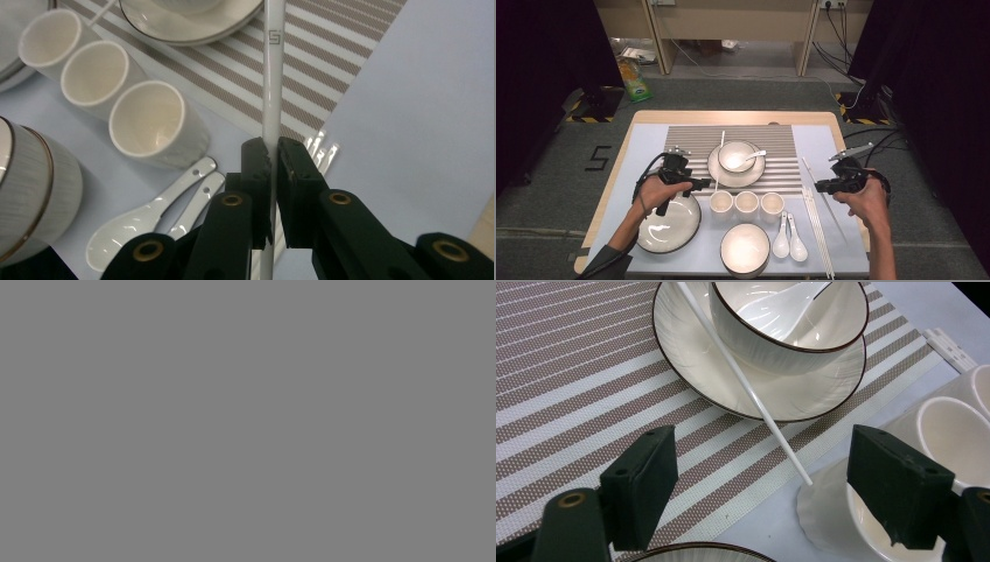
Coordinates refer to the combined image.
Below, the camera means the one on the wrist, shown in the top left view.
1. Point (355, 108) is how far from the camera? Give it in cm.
About 23.8 cm
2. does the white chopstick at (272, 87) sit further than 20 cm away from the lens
Nope
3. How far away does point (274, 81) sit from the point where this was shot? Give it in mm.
About 91 mm
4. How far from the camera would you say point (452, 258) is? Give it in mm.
About 52 mm
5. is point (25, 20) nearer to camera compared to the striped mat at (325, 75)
Nope
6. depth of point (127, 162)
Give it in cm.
About 25.7 cm
